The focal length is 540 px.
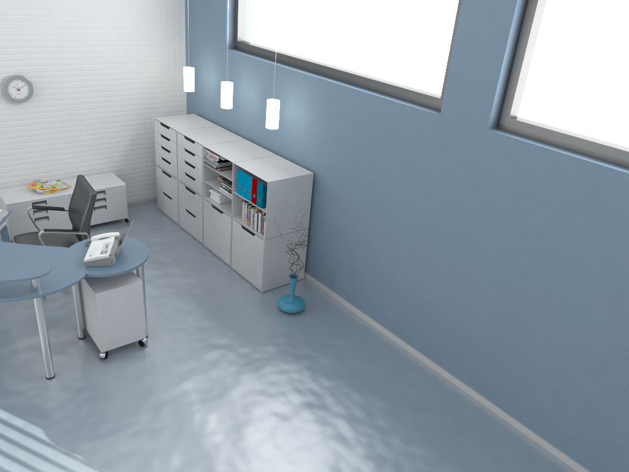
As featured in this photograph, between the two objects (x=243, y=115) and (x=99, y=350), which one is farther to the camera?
(x=243, y=115)

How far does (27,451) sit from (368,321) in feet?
9.29

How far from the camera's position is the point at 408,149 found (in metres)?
4.18

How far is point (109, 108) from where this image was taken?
6.19 metres

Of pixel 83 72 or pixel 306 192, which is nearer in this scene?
pixel 306 192

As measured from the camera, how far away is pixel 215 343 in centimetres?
452

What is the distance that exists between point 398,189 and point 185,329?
84.6 inches

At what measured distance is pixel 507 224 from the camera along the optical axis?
12.0 ft

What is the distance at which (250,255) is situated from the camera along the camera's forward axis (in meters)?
5.28

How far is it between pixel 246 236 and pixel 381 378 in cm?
189

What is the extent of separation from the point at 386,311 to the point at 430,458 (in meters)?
1.41

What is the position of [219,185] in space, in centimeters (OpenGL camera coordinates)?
(-98, 52, -561)

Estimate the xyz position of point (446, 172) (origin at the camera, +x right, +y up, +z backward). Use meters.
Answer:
(0.96, 0.46, -3.95)

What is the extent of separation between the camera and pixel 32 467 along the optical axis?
10.9 ft

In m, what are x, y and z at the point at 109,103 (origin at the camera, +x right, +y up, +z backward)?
(-2.33, 1.50, -6.17)

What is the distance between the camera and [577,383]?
3.52 meters

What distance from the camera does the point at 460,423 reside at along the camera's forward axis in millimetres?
3953

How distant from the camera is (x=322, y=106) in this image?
15.9ft

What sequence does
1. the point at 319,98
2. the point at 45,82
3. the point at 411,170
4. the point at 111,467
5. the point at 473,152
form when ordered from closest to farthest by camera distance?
the point at 111,467 < the point at 473,152 < the point at 411,170 < the point at 319,98 < the point at 45,82

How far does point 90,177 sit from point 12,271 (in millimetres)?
2885

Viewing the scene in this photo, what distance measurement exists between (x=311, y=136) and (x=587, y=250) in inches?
104

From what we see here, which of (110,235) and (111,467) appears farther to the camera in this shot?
(110,235)

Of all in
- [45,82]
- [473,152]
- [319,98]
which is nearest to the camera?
[473,152]
